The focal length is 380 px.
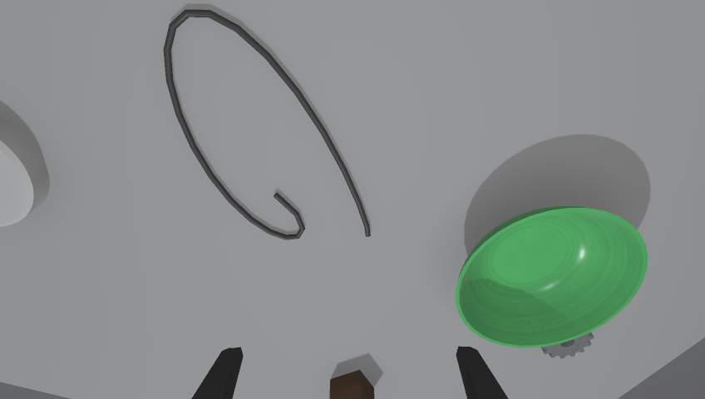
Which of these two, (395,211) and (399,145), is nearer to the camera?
(399,145)

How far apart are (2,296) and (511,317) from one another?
462 mm

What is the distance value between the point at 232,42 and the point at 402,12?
0.107 meters

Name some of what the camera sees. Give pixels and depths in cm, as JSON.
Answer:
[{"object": "bowl", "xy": [550, 276], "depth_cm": 33.3}]

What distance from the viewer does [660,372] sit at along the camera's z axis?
1.846 m

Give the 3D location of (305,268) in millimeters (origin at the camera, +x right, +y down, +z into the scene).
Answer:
(-41, 60, 331)

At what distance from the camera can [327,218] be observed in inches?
12.00

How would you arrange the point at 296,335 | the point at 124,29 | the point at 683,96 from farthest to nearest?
1. the point at 296,335
2. the point at 683,96
3. the point at 124,29

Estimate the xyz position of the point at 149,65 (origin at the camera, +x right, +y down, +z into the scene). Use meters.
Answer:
(-0.131, -0.087, 0.243)

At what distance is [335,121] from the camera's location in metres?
0.264

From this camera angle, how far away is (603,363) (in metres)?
0.402

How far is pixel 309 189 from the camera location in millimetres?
291

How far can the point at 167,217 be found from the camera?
0.994 feet

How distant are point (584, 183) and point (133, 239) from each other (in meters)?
0.365

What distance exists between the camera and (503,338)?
1.066 ft

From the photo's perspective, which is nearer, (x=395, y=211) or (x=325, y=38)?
(x=325, y=38)

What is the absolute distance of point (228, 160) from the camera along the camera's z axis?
278 millimetres

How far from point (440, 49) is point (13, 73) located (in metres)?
0.276
